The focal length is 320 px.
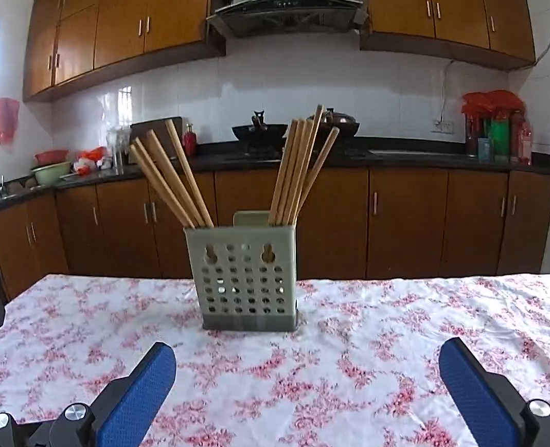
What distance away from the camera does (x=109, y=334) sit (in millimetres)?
374

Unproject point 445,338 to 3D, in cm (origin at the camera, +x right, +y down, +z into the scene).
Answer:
(20.6, 13.8, 32.8)

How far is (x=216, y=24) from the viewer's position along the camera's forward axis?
1.519 metres

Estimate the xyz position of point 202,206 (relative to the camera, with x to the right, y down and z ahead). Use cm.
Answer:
(-7.9, -2.0, 34.1)

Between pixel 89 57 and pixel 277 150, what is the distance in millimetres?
1402

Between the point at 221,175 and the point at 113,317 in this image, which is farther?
the point at 221,175

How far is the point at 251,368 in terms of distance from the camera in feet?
1.016

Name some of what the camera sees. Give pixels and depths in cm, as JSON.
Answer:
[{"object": "pale green perforated holder", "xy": [248, 273], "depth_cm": 35.9}]

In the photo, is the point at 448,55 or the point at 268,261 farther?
the point at 448,55

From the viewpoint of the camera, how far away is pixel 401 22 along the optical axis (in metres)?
1.347

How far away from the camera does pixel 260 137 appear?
158.0cm

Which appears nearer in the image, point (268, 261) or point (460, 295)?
point (268, 261)

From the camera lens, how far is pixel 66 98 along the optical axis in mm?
2032

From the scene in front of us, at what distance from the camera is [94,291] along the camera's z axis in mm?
497

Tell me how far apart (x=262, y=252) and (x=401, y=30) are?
1.611 metres

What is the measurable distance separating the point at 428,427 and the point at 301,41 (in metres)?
2.044

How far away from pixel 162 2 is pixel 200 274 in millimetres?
1836

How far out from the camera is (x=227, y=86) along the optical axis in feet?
6.203
